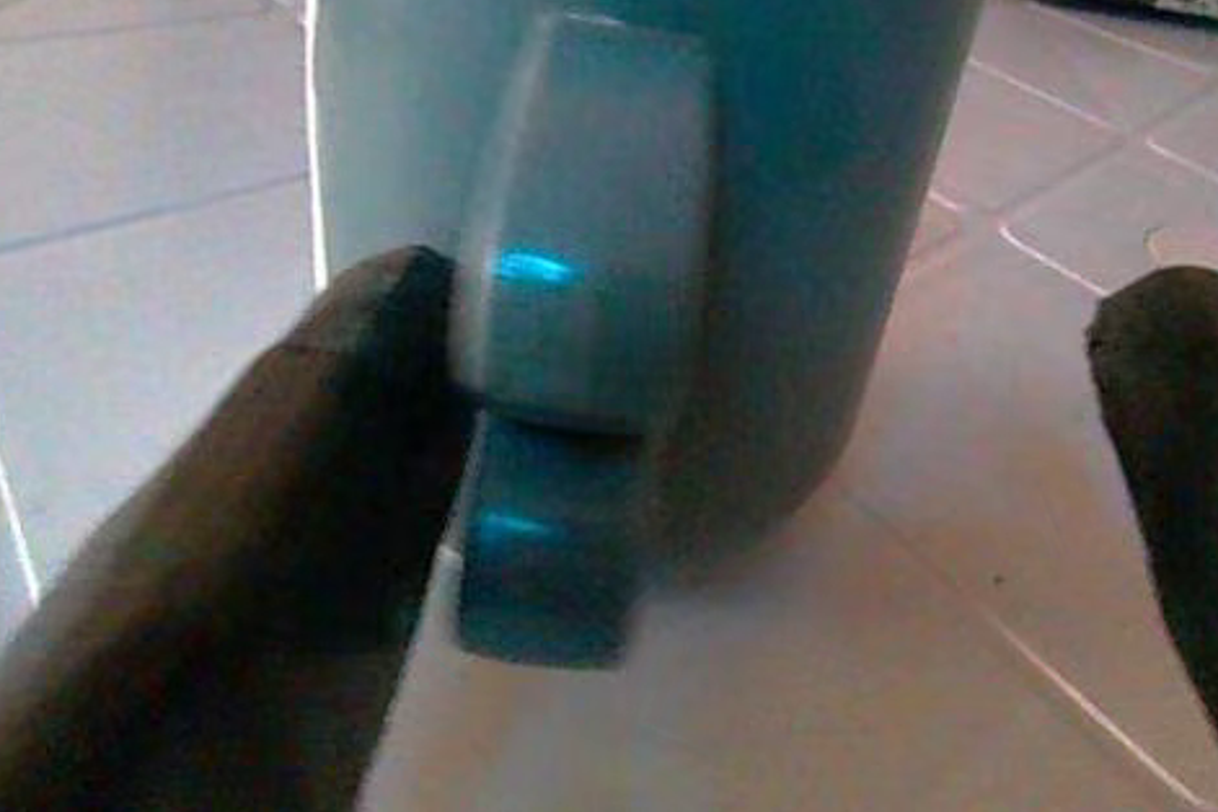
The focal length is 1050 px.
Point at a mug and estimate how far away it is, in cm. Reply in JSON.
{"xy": [637, 42], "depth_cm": 8.6}
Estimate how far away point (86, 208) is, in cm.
18.8
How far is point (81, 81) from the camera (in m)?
0.233
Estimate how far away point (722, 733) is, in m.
0.116
